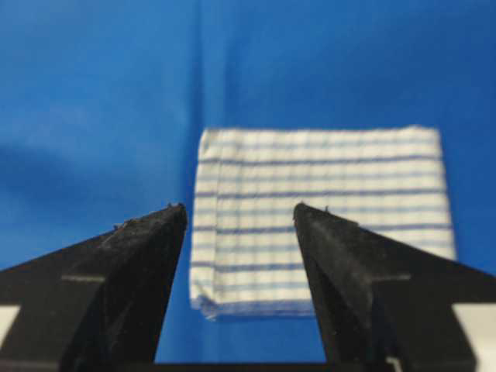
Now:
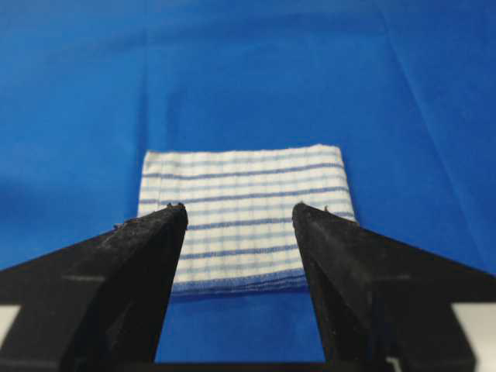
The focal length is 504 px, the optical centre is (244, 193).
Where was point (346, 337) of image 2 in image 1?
on the gripper
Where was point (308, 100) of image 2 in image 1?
[400, 62]
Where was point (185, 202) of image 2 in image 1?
[248, 197]
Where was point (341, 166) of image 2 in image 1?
[439, 159]
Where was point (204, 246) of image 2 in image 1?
[270, 255]
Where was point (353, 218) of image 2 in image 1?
[450, 232]
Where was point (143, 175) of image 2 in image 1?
[199, 160]
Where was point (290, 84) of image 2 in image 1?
[377, 39]
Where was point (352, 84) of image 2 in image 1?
[456, 41]
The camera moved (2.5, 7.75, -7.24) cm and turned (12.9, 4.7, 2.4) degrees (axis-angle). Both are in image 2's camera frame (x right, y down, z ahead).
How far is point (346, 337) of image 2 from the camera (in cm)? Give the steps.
Match in image 1: it moves with the camera, so can't triangulate
Depth by eye ≈ 11.8 cm
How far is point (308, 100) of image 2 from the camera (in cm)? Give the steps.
Match in image 1: (400, 62)
Lens distortion: small
Corrected for the turn = (400, 62) rotated by (-12.9, -4.7, -2.4) degrees = (348, 175)
Shift in y = 175 - 100 = 75 px
Pixels from centre = 175 - 193 = -18 px
Depth = (focal length · move down - pixels from centre · move ahead) / shift = (504 · 7.75 - (-18) · (-7.24)) / 75 = (3906 - 130.32) / 75 = 3775.68 / 75 = 50.3 cm
